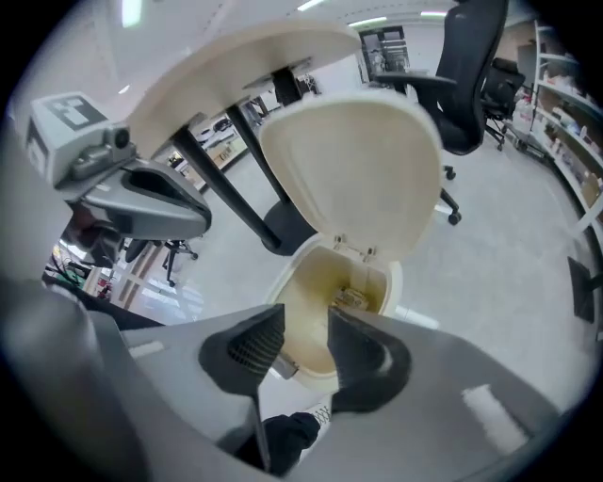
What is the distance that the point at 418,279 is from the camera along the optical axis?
1.543ft

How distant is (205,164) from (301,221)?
0.56m

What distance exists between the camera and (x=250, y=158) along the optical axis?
203.5 centimetres

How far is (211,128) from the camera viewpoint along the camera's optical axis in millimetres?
1787

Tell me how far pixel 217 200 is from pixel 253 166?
683 mm

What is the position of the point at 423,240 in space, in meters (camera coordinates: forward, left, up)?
(0.537, -0.528, -0.013)

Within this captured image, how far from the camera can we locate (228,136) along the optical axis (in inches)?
79.90

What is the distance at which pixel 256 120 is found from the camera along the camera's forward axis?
267.2cm

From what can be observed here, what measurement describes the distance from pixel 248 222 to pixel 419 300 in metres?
0.78

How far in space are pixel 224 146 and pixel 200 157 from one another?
7.603 ft

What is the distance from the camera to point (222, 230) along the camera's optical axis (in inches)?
49.42

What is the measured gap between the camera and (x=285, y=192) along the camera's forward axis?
37.37 inches

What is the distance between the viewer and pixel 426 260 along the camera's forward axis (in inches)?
19.36

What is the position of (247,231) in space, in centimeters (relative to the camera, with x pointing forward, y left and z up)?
(111.3, 48.3, 5.3)

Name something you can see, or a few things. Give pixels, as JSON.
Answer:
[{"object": "open bin", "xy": [396, 283]}]

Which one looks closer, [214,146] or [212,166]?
[212,166]
